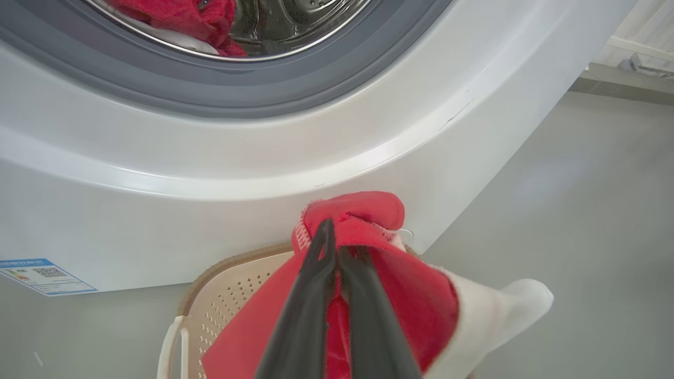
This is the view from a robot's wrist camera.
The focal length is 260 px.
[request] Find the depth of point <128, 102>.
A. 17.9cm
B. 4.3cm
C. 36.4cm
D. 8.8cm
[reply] A
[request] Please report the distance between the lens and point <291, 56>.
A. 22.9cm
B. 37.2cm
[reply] A
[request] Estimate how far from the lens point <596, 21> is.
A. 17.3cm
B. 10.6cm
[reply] A
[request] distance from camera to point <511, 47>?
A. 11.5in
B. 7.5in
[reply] B
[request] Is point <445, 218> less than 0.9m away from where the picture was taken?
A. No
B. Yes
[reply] B
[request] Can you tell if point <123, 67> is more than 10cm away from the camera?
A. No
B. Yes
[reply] B
